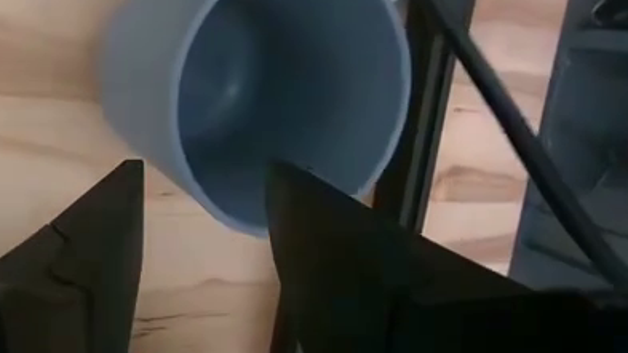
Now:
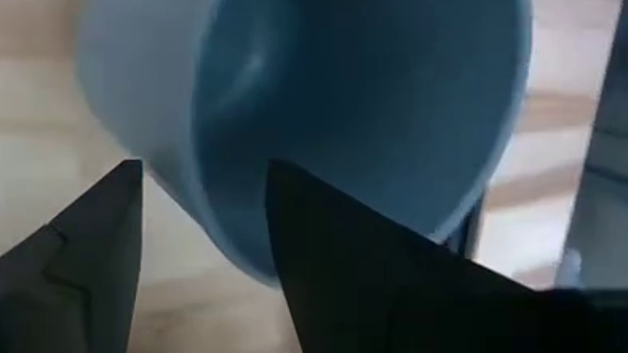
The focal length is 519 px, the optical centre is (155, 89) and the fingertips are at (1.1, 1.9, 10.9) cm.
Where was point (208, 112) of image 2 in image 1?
[196, 127]
